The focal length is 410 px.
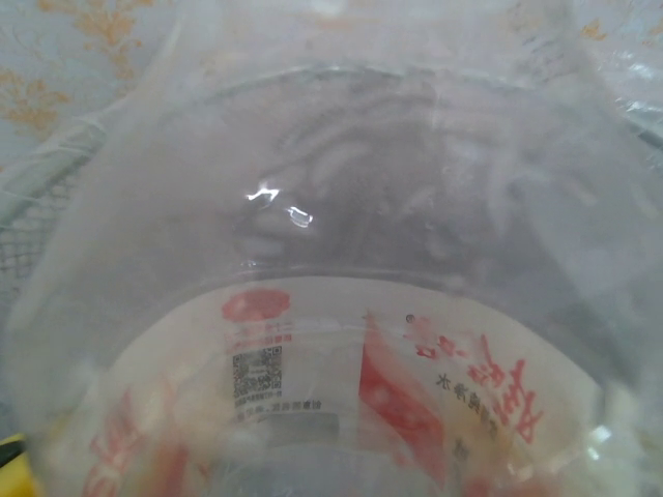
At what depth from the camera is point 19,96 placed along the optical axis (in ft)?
0.875

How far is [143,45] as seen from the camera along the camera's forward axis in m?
0.255

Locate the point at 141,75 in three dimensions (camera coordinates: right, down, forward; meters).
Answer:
(-0.125, -0.118, 0.273)

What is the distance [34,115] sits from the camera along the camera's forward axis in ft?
0.922

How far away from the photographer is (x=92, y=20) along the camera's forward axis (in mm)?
236

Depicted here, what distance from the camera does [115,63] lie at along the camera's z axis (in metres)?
0.262

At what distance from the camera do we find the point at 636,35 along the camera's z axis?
342mm

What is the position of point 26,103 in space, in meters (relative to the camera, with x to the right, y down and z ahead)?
(-0.202, -0.099, 0.272)

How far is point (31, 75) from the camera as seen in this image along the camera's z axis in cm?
25.6

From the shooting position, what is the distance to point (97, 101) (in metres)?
0.283

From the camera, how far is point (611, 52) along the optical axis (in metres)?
0.354
